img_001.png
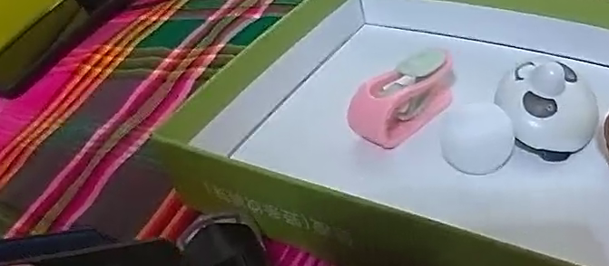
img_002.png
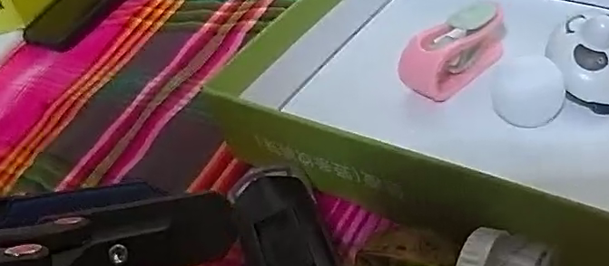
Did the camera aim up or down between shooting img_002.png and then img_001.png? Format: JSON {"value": "up"}
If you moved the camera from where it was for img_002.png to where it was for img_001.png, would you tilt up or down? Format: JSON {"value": "up"}
